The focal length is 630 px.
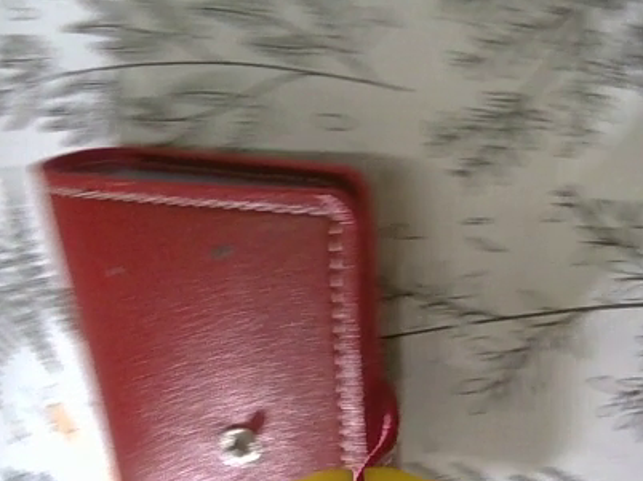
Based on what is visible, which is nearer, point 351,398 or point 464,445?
point 351,398

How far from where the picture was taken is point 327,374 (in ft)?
0.32

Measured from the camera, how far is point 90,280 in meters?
0.11

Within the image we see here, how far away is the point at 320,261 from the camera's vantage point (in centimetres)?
9.2

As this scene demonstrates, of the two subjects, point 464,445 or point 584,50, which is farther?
point 464,445

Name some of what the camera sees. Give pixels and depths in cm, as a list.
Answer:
- card holder (219, 342): 10.4 cm

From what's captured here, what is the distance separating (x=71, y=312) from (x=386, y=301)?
3.70 inches

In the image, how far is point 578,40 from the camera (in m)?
0.09

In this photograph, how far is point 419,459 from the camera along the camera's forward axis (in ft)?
0.43

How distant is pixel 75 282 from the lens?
111 mm

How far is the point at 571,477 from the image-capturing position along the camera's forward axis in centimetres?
11.5

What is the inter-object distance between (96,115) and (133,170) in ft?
0.13

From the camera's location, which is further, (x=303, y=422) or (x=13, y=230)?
(x=13, y=230)

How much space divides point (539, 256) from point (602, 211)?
1.3 centimetres

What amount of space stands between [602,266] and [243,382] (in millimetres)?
62

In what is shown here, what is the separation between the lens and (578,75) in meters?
0.09

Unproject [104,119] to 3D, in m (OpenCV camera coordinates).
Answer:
(-0.047, -0.027, 0.139)

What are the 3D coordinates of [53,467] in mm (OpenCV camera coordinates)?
(-88, 74, 205)
